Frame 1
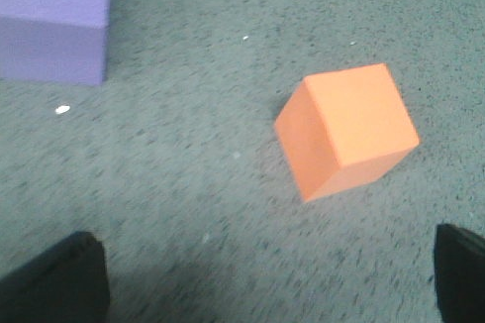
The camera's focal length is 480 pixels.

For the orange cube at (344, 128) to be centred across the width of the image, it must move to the left.
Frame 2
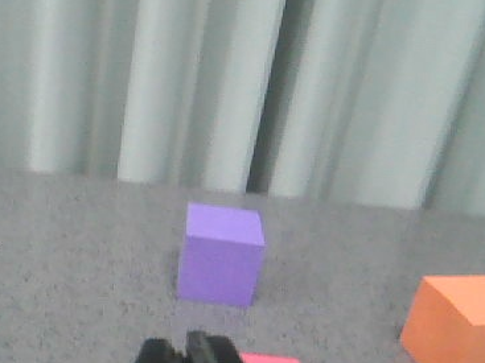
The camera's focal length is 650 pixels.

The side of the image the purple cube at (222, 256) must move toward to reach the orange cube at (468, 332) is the right.
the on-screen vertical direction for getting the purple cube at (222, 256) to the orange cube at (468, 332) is down
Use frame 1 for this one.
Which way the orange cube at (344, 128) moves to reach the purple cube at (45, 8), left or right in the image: left.
